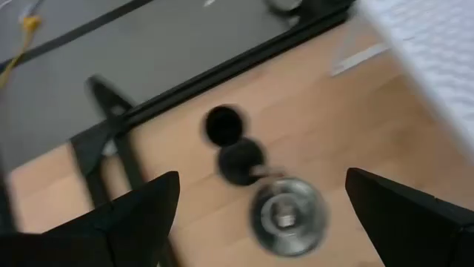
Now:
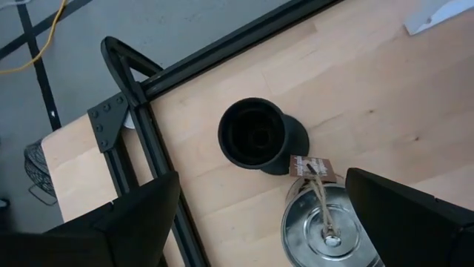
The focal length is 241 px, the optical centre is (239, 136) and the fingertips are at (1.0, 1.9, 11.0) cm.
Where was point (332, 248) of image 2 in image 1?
[287, 225]
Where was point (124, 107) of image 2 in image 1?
[103, 137]
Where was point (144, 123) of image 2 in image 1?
[123, 149]
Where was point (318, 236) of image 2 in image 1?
[276, 217]
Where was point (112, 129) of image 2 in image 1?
[92, 155]
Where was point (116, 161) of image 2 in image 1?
[94, 184]
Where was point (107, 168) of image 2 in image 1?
[85, 192]
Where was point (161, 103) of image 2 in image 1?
[140, 131]
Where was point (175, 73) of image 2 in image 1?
[154, 105]
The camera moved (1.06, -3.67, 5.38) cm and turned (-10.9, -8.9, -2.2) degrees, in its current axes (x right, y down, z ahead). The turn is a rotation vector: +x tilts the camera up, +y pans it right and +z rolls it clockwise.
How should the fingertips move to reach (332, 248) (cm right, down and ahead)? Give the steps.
Same point in image 1: (287, 225)
Lens distortion: small
Corrected for the turn = (287, 225) rotated by (10.9, 8.9, 2.2) degrees = (321, 181)
Shift in y = 181 − 248 = -67 px
Pixels from centre = 181 − 136 = 45 px
Depth = (focal length × move down − pixels from centre × move ahead) ÷ shift = (241 × (-3.67) − 45 × 5.38) ÷ (-67) = (-884.47 − 242.1) ÷ (-67) = -1126.57 ÷ (-67) = 16.8 cm
Right of the camera = (x − centre x) × depth ÷ focal length = (332 − 239) × 16.8 ÷ 241 = 6.5 cm
Down from the camera = (y − centre y) × depth ÷ focal length = (248 − 136) × 16.8 ÷ 241 = 7.8 cm
From the fingertips = (right, down, depth) − fingertips = (6.5, 7.8, 16.8) − (1.0, 1.9, 11.0) = (5.5, 5.9, 5.8) cm
Would the fingertips close on that exact spot? no
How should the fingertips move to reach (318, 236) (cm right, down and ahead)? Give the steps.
Same point in image 1: (276, 217)
Lens distortion: small
Corrected for the turn = (276, 217) rotated by (10.9, 8.9, 2.2) degrees = (311, 172)
Shift in y = 172 − 236 = -64 px
Pixels from centre = 172 − 136 = 36 px
Depth = (focal length × move down − pixels from centre × move ahead) ÷ shift = (241 × (-3.67) − 36 × 5.38) ÷ (-64) = (-884.47 − 193.68) ÷ (-64) = -1078.15 ÷ (-64) = 16.8 cm
Right of the camera = (x − centre x) × depth ÷ focal length = (318 − 239) × 16.8 ÷ 241 = 5.5 cm
Down from the camera = (y − centre y) × depth ÷ focal length = (236 − 136) × 16.8 ÷ 241 = 7.0 cm
From the fingertips = (right, down, depth) − fingertips = (5.5, 7.0, 16.8) − (1.0, 1.9, 11.0) = (4.5, 5.1, 5.8) cm
Would the fingertips close on that exact spot? no
